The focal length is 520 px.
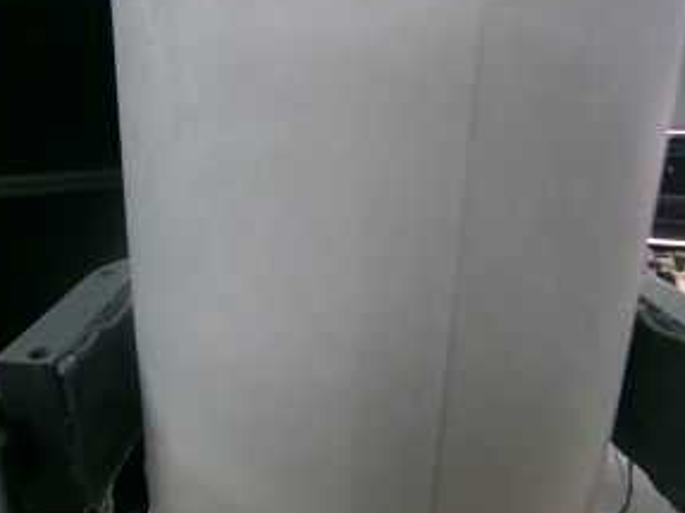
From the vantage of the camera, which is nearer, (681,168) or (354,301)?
(354,301)

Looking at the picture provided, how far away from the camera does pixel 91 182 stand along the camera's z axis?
1.122 m

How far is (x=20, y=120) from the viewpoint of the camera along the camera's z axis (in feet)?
3.258

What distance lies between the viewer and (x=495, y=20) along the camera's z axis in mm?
43

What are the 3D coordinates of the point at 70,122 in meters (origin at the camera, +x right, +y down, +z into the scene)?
(-0.594, -0.292, 1.102)

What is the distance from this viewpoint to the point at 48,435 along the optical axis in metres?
0.063

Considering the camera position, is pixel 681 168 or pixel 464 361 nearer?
pixel 464 361

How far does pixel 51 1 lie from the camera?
41.16 inches

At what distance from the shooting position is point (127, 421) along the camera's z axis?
0.077 metres

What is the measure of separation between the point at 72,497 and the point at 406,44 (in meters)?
0.069

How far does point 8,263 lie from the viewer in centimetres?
100.1

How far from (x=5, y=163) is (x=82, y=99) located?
247 mm

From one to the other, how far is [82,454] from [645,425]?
7.9 cm

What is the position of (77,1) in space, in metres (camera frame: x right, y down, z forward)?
(-0.583, -0.562, 1.107)

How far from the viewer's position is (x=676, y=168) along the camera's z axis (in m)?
1.566

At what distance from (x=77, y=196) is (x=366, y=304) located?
122.8cm

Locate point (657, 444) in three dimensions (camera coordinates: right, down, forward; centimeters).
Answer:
(4.4, 2.7, 7.4)

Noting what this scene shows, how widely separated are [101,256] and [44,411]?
1.272 m

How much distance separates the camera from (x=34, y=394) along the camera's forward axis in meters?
0.061

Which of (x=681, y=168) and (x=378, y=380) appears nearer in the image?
(x=378, y=380)
